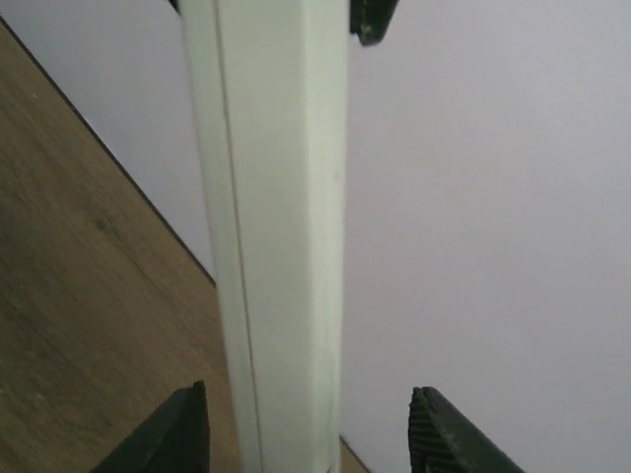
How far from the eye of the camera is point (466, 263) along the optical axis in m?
0.53

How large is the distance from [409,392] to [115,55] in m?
0.54

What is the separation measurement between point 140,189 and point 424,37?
0.37m

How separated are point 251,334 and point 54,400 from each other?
0.29 m

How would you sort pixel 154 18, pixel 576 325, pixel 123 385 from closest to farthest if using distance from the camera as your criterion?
pixel 123 385 → pixel 154 18 → pixel 576 325

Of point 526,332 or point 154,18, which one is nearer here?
point 154,18

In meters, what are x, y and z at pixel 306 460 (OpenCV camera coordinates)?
(-0.001, 0.037, 0.074)

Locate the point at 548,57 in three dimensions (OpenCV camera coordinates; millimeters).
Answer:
(237, -181, 463)

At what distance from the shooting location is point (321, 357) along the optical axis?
0.224 ft

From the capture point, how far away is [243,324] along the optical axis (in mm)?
66

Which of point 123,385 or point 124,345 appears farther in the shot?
point 124,345

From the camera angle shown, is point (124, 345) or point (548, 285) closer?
point (124, 345)

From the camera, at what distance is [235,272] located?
0.205 ft

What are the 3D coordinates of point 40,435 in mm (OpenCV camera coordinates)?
(-165, 119, 268)

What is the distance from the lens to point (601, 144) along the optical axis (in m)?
0.48

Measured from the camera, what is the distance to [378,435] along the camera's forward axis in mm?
614

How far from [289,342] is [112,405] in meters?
0.31

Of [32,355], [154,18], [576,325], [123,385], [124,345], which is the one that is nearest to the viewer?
[32,355]

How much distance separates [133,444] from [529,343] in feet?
1.88

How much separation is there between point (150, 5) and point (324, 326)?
1.762ft

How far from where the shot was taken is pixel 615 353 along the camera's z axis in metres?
0.54

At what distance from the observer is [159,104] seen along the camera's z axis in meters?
0.53

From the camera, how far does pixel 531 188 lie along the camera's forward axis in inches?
19.69
